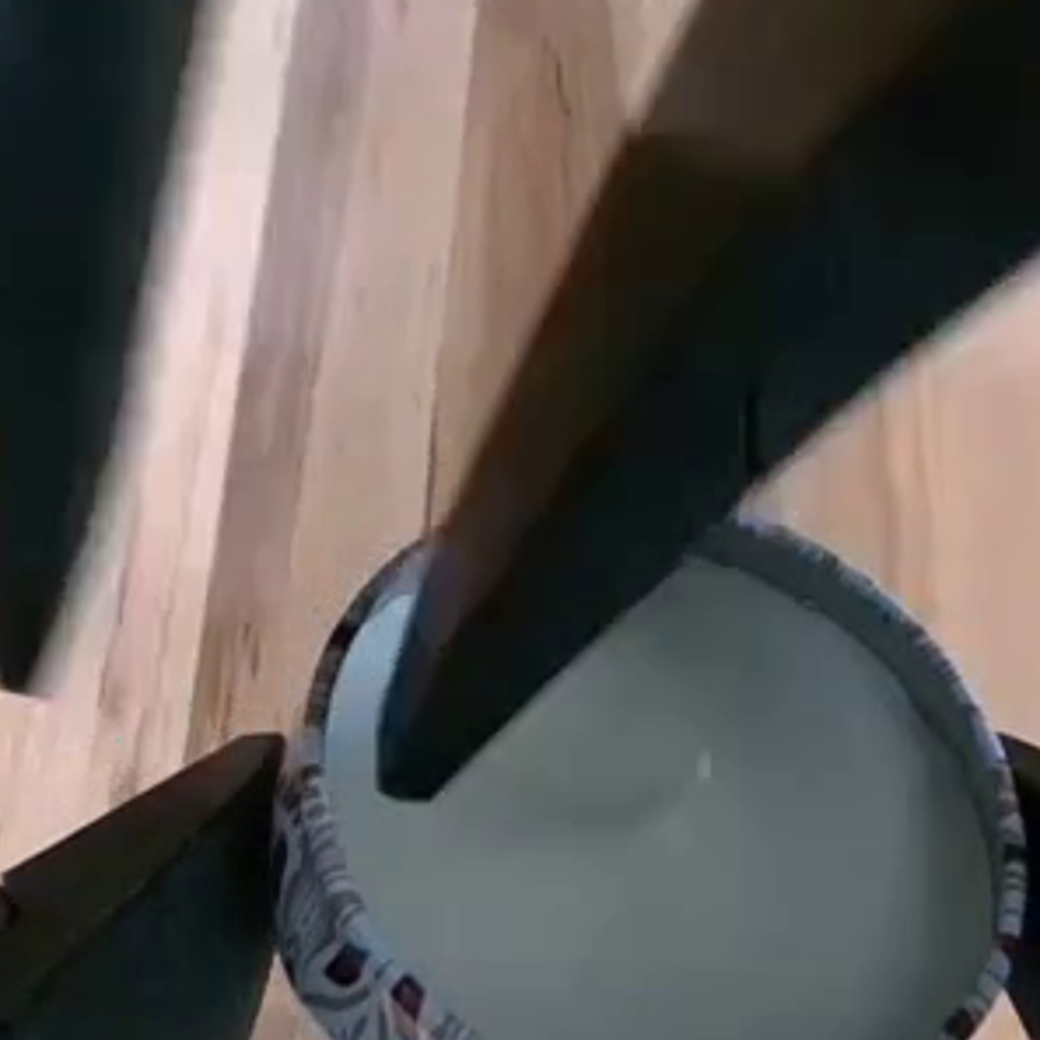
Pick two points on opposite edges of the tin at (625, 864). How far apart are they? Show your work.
Actual span: about 5.7 cm
Edges: (281, 864), (1024, 864)
Apparent span = 1024 - 281 = 743 px
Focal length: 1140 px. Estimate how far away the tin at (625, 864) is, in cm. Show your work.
Depth = focal length * actual span / apparent span = 1140 * 5.7 / 743 = 8.7 cm
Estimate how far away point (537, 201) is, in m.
0.284
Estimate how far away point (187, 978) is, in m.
0.080
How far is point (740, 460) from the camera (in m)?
0.071
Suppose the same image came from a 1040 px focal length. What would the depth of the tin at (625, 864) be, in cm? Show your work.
Depth = focal length * actual span / apparent span = 1040 * 5.7 / 743 = 8.0 cm
